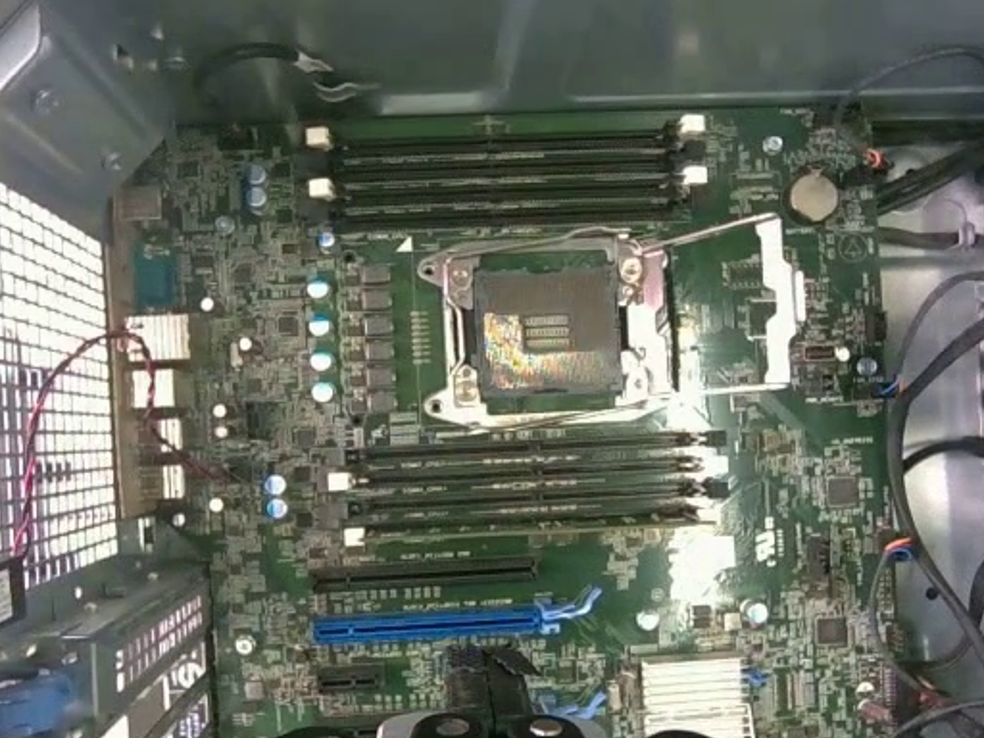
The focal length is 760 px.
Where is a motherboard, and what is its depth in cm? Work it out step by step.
Location: (525, 381)
Edges: (140, 453), (882, 448)
Span in the image = sqrt((882 - 140)^2 + (453 - 448)^2) = 742 px
Real span ≈ 30.0 cm
Distance = focal length * real span / span in the image = 760 * 30.0 / 742 = 30.7 cm
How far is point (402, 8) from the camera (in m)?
0.238
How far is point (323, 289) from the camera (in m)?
0.300
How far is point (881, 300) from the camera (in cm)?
31.6
